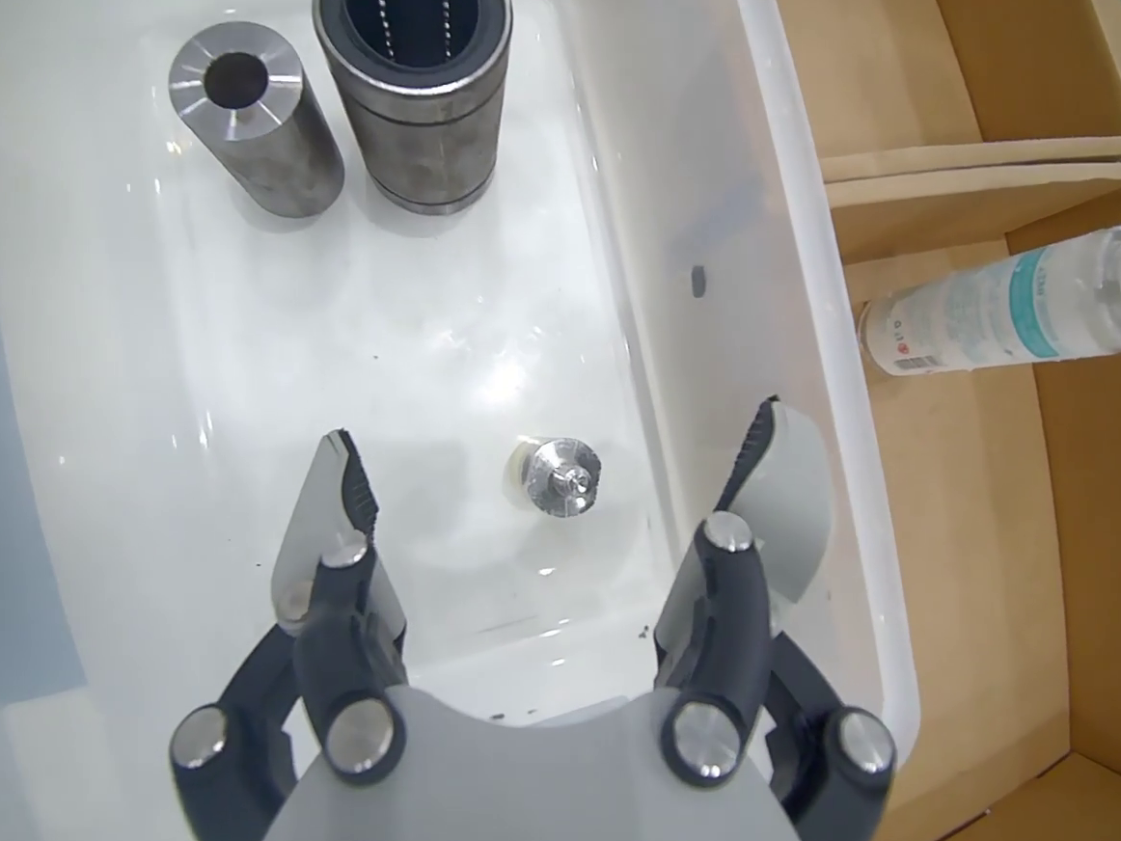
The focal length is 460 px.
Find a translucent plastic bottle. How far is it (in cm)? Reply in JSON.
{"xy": [1016, 312], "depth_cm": 14.4}
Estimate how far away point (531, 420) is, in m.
0.191
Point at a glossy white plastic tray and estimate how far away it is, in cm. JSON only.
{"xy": [791, 217], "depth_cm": 10.3}
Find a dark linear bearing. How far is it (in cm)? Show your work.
Location: (414, 74)
Endpoints: (330, 71), (505, 71)
Size in the image = 505 − 330 = 175 px
Actual size ≈ 4.6 cm
Distance from the camera = focal length × actual size / size in the image = 460 × 4.6 / 175 = 12.1 cm
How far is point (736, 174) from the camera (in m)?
0.117
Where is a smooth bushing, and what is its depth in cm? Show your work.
Location: (258, 118)
Endpoints: (218, 159), (307, 79)
Size in the image = √((307 − 218)² + (159 − 79)²) = 120 px
Actual size ≈ 3.6 cm
Distance from the camera = focal length × actual size / size in the image = 460 × 3.6 / 120 = 13.8 cm
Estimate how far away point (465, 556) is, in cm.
18.6
